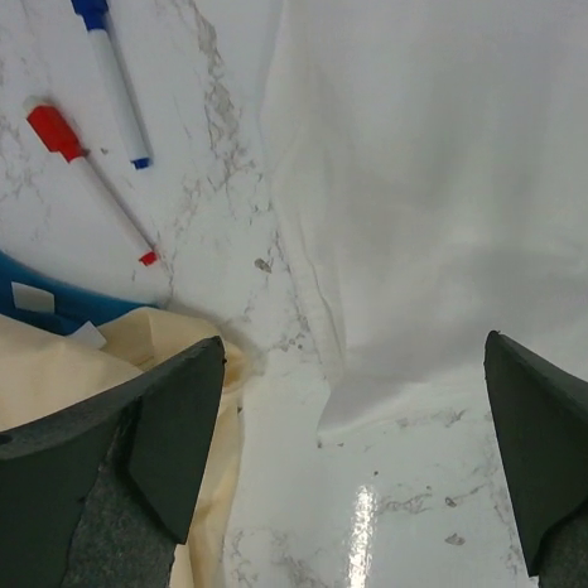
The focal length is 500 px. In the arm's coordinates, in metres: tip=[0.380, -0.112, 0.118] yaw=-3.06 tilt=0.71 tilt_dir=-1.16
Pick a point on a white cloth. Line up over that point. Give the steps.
White cloth: at (517, 159)
Where the gripper would land: (411, 281)
Offset right in the image ≈ 0.048 m
Offset up in the image ≈ 0.058 m
Image right, in the arm's axes = (cos(yaw), sin(yaw)) = (cos(-3.06), sin(-3.06)) = (-0.997, -0.082)
Image up, in the arm's axes = (-sin(yaw), cos(yaw)) = (0.082, -0.997)
Move = offset right × image right + offset up × image up = 0.048 × (-0.997, -0.082) + 0.058 × (0.082, -0.997) = (-0.043, -0.062) m
Target = tip + move = (0.380, -0.112) + (-0.043, -0.062) = (0.337, -0.174) m
Distance to move = √((-0.043)² + (-0.062)²) = 0.075 m
Already lined up (within 0.02 m)? 0.075 ≥ 0.02, so no
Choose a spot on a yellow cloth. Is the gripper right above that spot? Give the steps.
Yellow cloth: at (15, 372)
Where the gripper would land: (411, 281)
Offset right in the image ≈ -0.210 m
Offset up in the image ≈ -0.051 m
Image right, in the arm's axes = (cos(yaw), sin(yaw)) = (cos(-3.06), sin(-3.06)) = (-0.997, -0.082)
Image up, in the arm's axes = (-sin(yaw), cos(yaw)) = (0.082, -0.997)
Move = offset right × image right + offset up × image up = -0.210 × (-0.997, -0.082) + (-0.051) × (0.082, -0.997) = (0.205, 0.068) m
Target = tip + move = (0.380, -0.112) + (0.205, 0.068) = (0.585, -0.044) m
Distance to move = √(0.205² + 0.068²) = 0.216 m
Lined up (within 0.02 m)? 0.216 ≥ 0.02, so no
